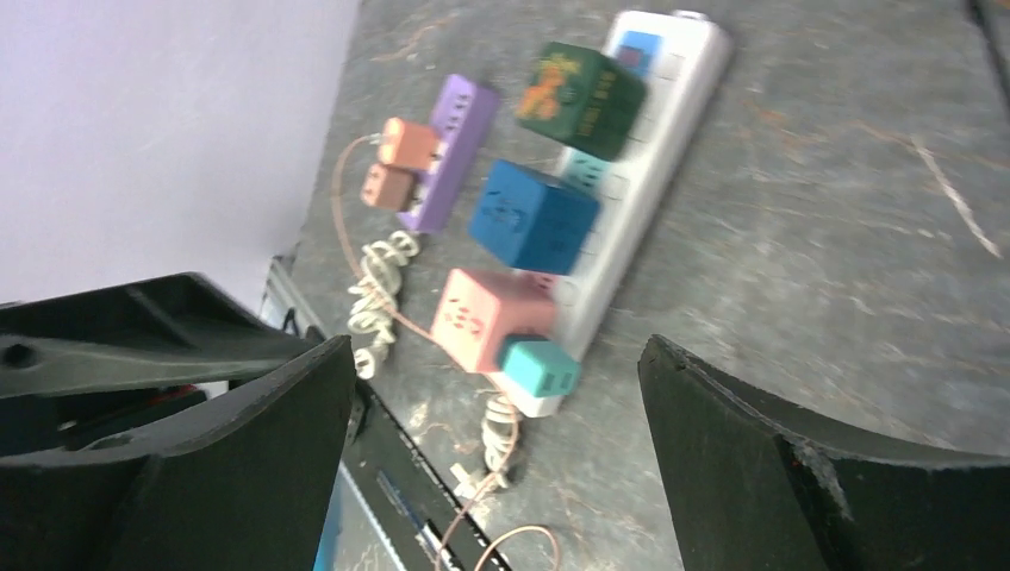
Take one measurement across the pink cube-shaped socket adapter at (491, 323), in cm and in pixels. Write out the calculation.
Real span ≈ 7.3 cm
Edge pixels: (439, 307), (530, 335)
Span in the image = sqrt((530 - 439)^2 + (335 - 307)^2) = 95 px
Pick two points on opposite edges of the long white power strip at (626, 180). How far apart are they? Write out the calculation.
Real span ≈ 8.1 cm
Edge pixels: (564, 151), (661, 197)
Span in the image = sqrt((661 - 564)^2 + (197 - 151)^2) = 107 px
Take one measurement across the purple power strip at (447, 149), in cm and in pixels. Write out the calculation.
Real span ≈ 15.5 cm
Edge pixels: (413, 229), (476, 84)
Span in the image = sqrt((476 - 413)^2 + (229 - 84)^2) = 158 px
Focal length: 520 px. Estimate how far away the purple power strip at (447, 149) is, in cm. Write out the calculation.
Distance = focal length * real span / span in the image = 520 * 15.5 / 158 = 51.0 cm
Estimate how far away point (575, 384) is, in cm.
40.7
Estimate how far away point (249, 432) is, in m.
0.087
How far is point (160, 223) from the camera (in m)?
0.765
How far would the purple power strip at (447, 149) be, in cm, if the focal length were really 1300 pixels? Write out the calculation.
Distance = focal length * real span / span in the image = 1300 * 15.5 / 158 = 127.5 cm
